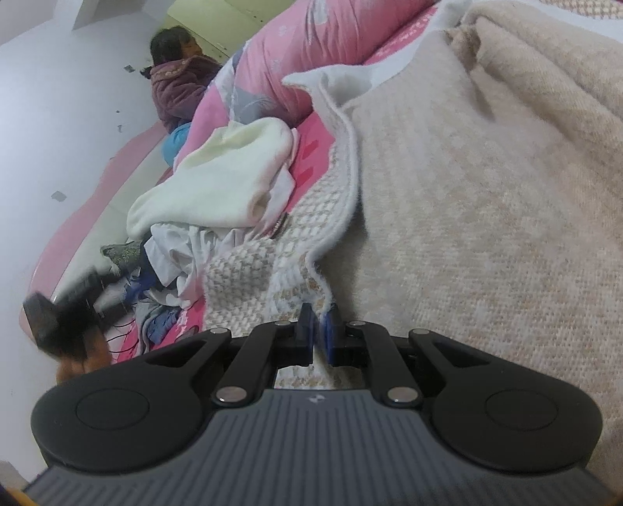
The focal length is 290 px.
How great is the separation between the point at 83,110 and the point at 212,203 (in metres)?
1.806

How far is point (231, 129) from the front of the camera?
2.300ft

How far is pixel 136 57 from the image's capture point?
1.752 m

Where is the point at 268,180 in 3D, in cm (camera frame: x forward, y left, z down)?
(49.8, 8.0, -11.9)

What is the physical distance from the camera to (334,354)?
9.2cm

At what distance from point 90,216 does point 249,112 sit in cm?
116.3

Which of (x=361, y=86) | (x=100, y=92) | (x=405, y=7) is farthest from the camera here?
(x=100, y=92)

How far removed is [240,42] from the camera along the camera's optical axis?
1.929 meters

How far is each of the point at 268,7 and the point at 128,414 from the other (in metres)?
2.606

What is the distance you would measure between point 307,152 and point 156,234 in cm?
35.5

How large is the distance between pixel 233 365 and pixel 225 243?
0.443 meters

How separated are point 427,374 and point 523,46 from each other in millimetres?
225

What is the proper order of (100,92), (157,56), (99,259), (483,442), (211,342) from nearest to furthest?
(483,442), (211,342), (157,56), (99,259), (100,92)

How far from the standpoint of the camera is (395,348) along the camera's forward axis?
0.261ft

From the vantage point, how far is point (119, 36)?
1.652 metres

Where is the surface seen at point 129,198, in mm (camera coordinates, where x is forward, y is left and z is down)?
(1338, 1004, -272)

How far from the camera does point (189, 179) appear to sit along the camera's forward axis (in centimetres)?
58.3

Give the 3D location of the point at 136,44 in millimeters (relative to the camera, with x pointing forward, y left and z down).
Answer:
(1774, 1617, -1854)

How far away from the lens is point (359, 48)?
58.0 cm

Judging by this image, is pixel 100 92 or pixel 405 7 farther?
pixel 100 92

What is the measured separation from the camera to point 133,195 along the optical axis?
1360 millimetres

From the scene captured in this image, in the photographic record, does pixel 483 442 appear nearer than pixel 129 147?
Yes

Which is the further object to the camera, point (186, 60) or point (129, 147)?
point (129, 147)
